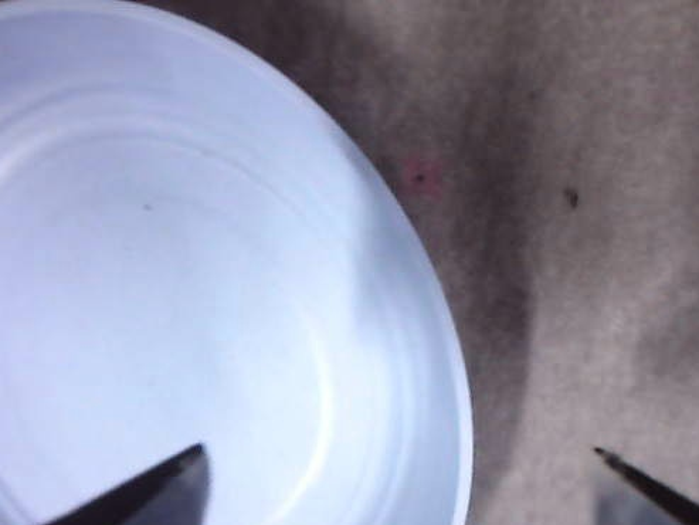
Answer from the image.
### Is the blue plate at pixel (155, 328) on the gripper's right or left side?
Left

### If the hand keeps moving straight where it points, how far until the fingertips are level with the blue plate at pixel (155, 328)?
69 mm

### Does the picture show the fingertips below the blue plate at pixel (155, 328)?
Yes

